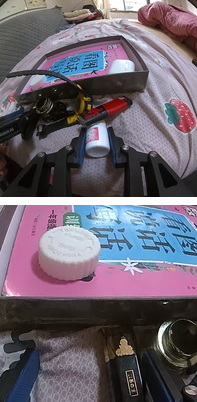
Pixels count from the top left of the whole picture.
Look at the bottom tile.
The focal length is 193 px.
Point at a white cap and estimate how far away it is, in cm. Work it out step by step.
Location: (69, 254)
Edges: (38, 248), (98, 258)
Span in the image = √((98 - 38)² + (258 - 248)²) = 61 px
True span ≈ 4.7 cm
Distance from the camera = focal length · true span / span in the image = 193 · 4.7 / 61 = 14.9 cm
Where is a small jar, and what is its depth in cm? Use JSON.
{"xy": [181, 342], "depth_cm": 10.9}
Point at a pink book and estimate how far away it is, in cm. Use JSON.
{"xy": [158, 262], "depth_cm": 17.2}
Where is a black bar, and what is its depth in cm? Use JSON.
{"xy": [131, 395], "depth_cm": 9.8}
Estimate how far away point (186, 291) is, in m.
0.16
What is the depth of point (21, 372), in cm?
8.8
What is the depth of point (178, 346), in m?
0.11
